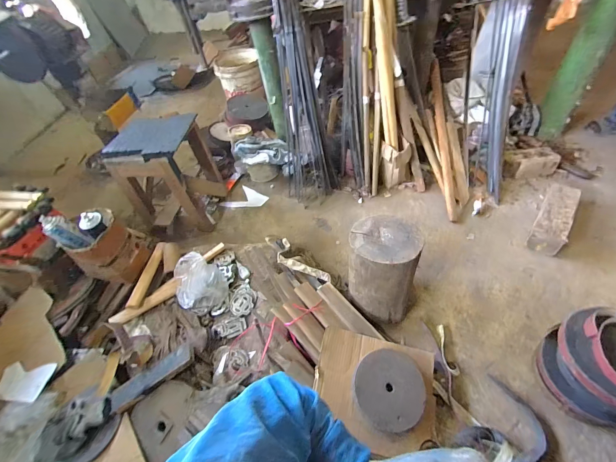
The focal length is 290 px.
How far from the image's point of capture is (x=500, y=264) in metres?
1.077

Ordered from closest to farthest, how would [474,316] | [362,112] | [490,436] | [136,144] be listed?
[490,436]
[474,316]
[136,144]
[362,112]

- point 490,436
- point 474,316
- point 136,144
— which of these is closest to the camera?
point 490,436

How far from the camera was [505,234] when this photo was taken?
3.763 feet

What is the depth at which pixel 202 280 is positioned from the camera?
96.6 cm

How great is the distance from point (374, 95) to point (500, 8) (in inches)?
20.40

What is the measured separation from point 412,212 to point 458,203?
0.647 ft

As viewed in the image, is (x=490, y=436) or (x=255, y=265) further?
(x=255, y=265)

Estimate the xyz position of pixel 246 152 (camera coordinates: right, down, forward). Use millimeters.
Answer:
(-314, -406, 1495)

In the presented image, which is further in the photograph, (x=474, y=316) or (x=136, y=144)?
(x=136, y=144)

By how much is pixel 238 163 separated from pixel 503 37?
4.192 ft

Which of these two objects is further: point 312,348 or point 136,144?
point 136,144

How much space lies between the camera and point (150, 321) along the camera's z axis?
957 millimetres

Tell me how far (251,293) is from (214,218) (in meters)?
0.574

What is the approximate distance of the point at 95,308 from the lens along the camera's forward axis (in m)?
0.968

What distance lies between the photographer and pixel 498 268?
3.503ft

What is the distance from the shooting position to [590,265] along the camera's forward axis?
3.438ft

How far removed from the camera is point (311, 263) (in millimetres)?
1094

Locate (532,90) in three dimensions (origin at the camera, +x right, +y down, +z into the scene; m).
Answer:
(1.103, -0.692, 1.431)

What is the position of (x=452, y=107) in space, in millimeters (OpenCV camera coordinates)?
(676, -578, 1356)

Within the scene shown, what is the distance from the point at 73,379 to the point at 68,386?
0.81 inches

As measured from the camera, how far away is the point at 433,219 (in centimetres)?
123.0

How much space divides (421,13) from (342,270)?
1111 mm
